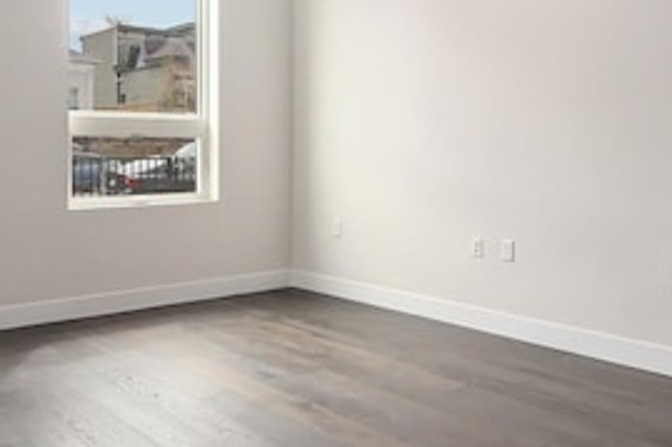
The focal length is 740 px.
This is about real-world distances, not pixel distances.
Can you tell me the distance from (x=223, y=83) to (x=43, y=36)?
1.40m

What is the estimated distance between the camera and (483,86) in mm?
4595

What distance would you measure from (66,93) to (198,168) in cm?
125

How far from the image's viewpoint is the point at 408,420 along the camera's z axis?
3.22 meters

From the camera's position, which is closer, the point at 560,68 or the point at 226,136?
the point at 560,68

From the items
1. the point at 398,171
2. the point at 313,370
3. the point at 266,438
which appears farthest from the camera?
the point at 398,171

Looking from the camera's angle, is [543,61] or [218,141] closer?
[543,61]

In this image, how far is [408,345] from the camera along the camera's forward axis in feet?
14.3

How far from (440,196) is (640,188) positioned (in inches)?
49.9

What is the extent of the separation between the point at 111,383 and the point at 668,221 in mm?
2841

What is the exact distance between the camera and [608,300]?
4161 mm

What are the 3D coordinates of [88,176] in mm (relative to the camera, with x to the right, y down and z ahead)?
(-1689, -327, 4890)

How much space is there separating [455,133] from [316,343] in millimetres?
1589

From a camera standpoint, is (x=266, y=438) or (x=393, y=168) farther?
(x=393, y=168)

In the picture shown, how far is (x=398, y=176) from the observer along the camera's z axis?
514cm

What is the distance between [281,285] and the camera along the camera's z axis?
594 cm

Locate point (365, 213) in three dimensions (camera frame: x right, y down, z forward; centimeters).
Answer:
(20, -9, 538)

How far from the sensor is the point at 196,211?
5.35 metres

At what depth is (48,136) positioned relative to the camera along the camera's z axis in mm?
4521

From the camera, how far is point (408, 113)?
5.03 meters

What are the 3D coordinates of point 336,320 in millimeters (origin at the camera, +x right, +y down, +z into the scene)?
(-19, 608, 4880)

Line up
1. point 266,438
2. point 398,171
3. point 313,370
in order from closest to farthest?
point 266,438 → point 313,370 → point 398,171

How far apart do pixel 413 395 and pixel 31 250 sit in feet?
8.29
